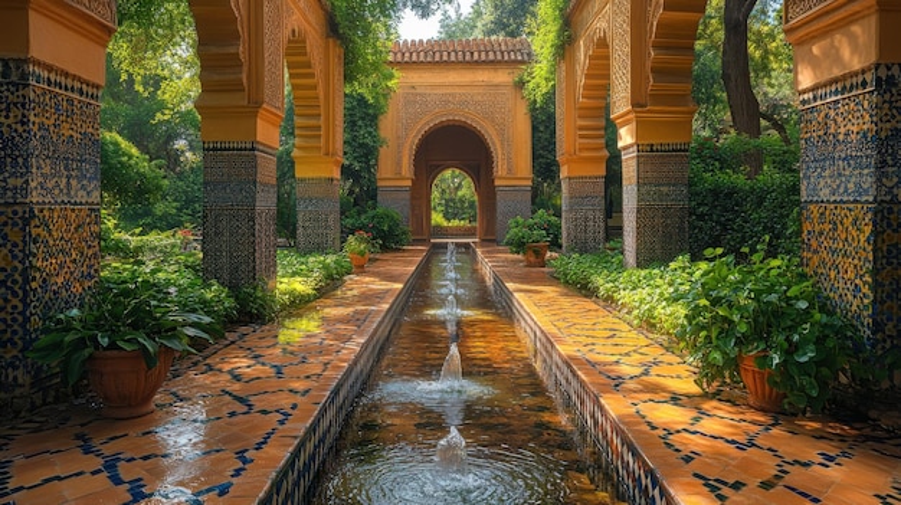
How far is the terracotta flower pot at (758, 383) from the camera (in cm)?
423.4
